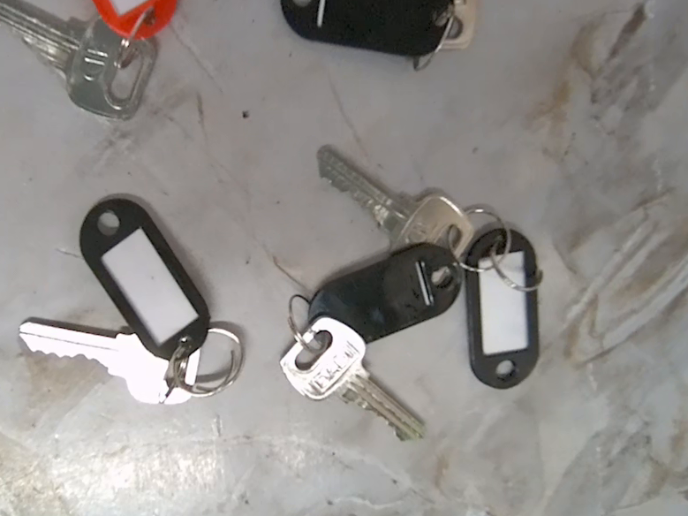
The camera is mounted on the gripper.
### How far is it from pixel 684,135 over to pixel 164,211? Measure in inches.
Around 6.4 inches.

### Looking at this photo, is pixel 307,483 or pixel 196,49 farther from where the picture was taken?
Pixel 307,483.

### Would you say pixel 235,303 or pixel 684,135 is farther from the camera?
Pixel 684,135.

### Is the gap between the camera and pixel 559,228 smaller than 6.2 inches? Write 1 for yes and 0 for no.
0

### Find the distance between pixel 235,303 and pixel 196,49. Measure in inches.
Around 2.7 inches.

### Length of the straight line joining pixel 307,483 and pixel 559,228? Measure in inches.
Around 4.3 inches.

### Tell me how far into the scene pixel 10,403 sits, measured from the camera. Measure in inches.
Around 6.4 inches.

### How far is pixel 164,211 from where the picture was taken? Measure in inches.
Around 6.6 inches.

